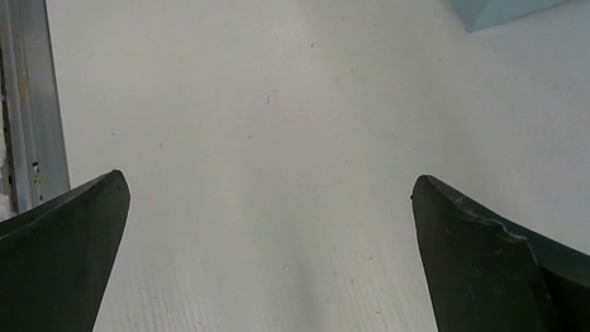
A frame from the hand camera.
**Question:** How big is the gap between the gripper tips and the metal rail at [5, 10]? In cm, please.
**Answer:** 37.3

